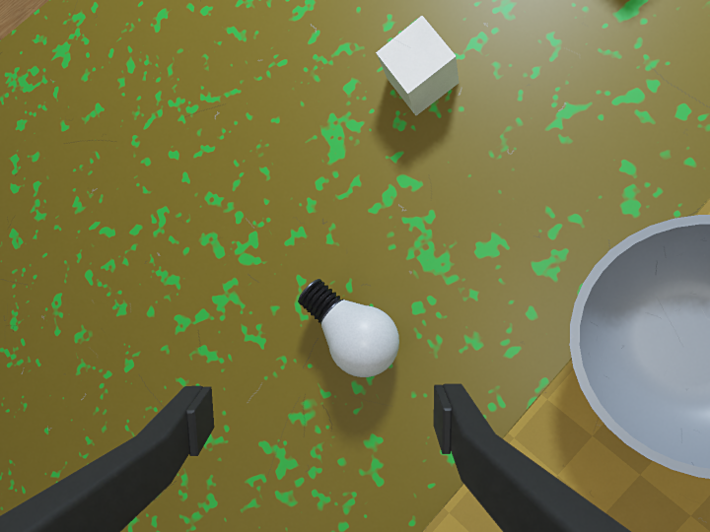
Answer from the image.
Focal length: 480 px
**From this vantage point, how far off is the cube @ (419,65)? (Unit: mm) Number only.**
186

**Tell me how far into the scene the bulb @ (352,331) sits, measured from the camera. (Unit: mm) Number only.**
179

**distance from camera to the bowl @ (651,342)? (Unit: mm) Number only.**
171

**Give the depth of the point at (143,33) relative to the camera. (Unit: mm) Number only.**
250

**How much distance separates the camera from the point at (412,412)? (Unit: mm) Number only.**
197

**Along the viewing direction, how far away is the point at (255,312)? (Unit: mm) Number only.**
219

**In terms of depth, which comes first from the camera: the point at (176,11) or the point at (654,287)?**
point at (654,287)

